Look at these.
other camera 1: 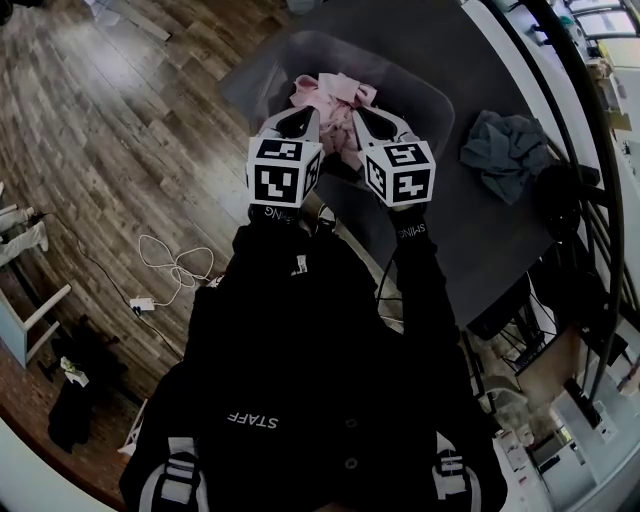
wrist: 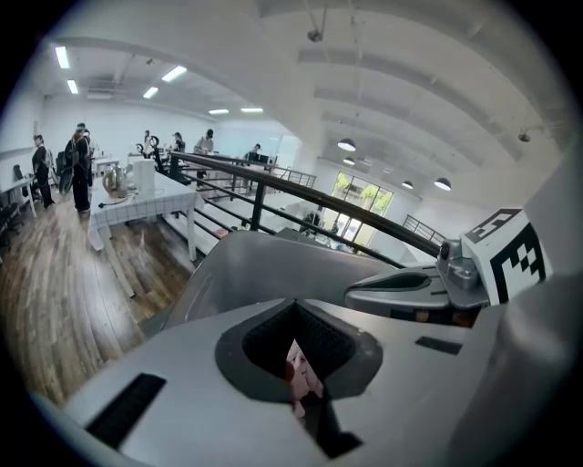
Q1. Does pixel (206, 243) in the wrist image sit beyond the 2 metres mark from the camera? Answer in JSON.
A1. {"value": false}

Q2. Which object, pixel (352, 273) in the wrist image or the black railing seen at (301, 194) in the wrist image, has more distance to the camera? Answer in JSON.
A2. {"value": "black railing seen at (301, 194) in the wrist image"}

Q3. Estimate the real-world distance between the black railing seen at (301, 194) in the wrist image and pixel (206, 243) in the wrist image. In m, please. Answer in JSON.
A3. {"value_m": 1.333}

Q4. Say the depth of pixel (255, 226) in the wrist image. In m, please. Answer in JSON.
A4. {"value_m": 1.106}

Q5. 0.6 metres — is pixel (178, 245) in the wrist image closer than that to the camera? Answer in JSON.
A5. {"value": false}

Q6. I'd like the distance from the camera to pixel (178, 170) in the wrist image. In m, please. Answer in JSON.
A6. {"value_m": 1.365}

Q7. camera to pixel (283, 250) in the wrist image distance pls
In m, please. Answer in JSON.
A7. {"value_m": 0.239}

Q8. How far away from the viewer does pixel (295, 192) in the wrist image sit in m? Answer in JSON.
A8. {"value_m": 0.885}

